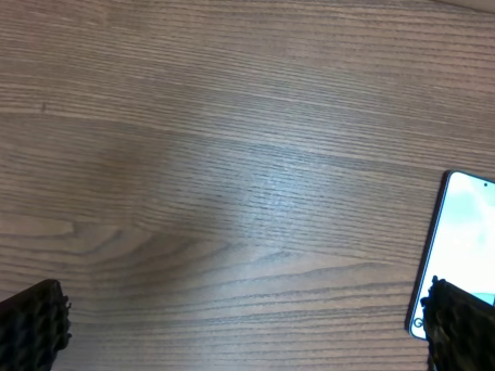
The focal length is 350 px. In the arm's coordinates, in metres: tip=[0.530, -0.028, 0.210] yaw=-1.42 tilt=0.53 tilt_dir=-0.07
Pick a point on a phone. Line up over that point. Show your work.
Phone: pixel (472, 224)
Going straight down, the gripper lands at: (203, 229)
Offset right in the image ≈ 0.248 m
Offset up in the image ≈ 0.005 m
Image right, in the arm's axes = (cos(yaw), sin(yaw)) = (cos(-1.42), sin(-1.42)) = (0.150, -0.989)
Image up, in the arm's axes = (-sin(yaw), cos(yaw)) = (0.989, 0.150)
Move = offset right × image right + offset up × image up = 0.248 × (0.150, -0.989) + 0.005 × (0.989, 0.150) = (0.042, -0.245) m
Goal = tip + move = (0.530, -0.028) + (0.042, -0.245) = (0.572, -0.273) m
Distance to move = √(0.042² + (-0.245)²) = 0.249 m
Already lined up (within 0.02 m)? 0.249 ≥ 0.02, so no
